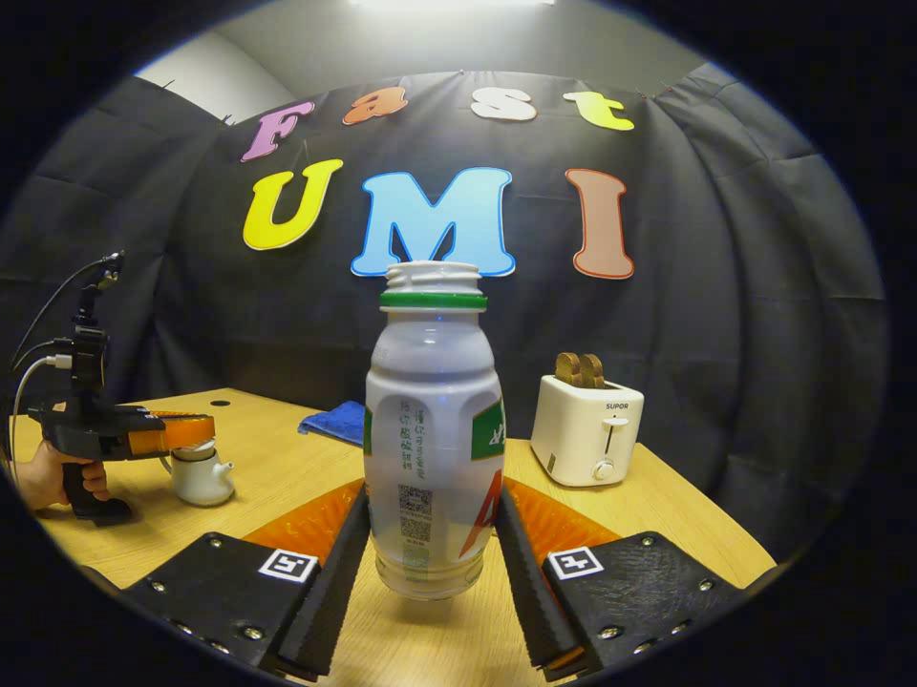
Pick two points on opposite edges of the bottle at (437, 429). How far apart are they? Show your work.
Real span ≈ 5.1 cm
Edge pixels: (363, 429), (504, 429)
Span in pixels = 504 - 363 = 141 px
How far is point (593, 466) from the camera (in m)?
0.358
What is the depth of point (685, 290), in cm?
49.7
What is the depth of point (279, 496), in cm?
31.7
